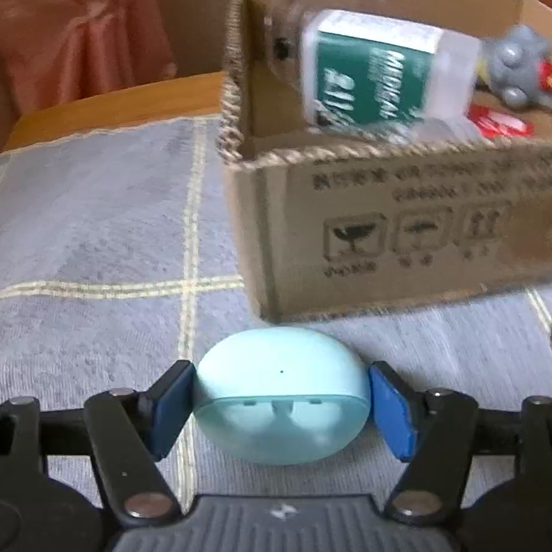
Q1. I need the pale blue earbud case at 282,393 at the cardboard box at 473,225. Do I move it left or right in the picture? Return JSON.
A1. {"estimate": "right"}

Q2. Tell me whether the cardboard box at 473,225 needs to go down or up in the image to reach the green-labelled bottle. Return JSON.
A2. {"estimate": "up"}

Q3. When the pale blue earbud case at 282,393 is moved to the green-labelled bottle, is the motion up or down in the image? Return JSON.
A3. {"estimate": "up"}

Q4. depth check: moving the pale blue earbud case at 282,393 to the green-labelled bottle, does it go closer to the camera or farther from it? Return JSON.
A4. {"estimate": "farther"}

